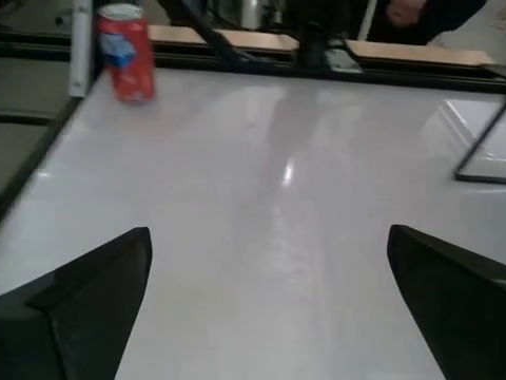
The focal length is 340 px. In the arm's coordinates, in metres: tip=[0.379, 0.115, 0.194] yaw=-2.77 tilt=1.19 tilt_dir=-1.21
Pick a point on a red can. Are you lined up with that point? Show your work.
Red can: pixel (124, 32)
Where the gripper would land if it went straight down: below the image
Gap right in the image ≈ -0.154 m
Gap up in the image ≈ 0.383 m
Image right, in the arm's axes = (cos(yaw), sin(yaw)) = (cos(-2.77), sin(-2.77)) = (-0.932, -0.363)
Image up, in the arm's axes = (-sin(yaw), cos(yaw)) = (0.363, -0.932)
Move = gap right × image right + gap up × image up = -0.154 × (-0.932, -0.363) + 0.383 × (0.363, -0.932) = (0.283, -0.301) m
New position = tip + move = (0.379, 0.115) + (0.283, -0.301) = (0.662, -0.186) m
Distance to move = √(0.283² + (-0.301)²) = 0.413 m
Lined up (within 0.02 m)? 0.413 ≥ 0.02, so no
